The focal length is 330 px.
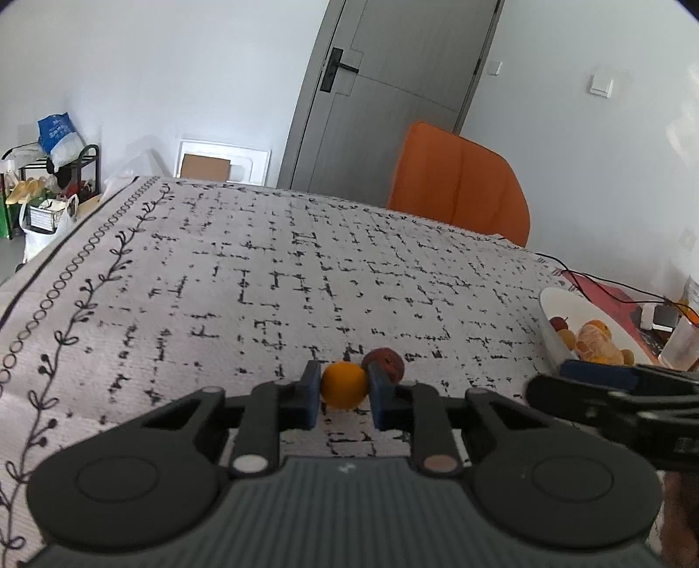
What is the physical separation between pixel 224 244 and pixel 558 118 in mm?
1352

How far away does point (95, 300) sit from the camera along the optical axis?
166mm

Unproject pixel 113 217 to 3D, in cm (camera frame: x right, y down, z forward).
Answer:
(-22.8, -7.3, 25.3)

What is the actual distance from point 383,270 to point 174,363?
206mm

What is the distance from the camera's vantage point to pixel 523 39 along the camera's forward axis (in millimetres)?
1052

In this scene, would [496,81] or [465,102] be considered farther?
[465,102]

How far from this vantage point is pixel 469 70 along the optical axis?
1.391m

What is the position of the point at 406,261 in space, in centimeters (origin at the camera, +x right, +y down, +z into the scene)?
(6.4, -3.2, 34.2)

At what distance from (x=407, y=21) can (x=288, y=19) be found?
589 mm

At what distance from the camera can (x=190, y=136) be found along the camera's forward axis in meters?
1.343

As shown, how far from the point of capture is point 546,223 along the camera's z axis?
106.3 cm

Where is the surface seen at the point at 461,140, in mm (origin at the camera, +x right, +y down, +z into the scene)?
(311, -406, 768)

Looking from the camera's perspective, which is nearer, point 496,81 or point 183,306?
point 183,306

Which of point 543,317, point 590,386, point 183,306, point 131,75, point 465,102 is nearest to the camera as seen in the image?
point 590,386

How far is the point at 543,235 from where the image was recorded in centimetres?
107.6

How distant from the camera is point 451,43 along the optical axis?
1.286 metres

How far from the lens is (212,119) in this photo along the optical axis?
4.344 ft

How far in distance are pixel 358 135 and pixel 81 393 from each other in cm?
166.1

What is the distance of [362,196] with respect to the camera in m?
1.732

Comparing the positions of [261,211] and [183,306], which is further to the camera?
[261,211]

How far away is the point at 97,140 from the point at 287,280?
175.4 cm

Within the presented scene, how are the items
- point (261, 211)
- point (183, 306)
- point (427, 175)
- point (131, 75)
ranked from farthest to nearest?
point (131, 75) > point (427, 175) > point (261, 211) > point (183, 306)

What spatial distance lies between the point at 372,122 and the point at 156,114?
1107 mm
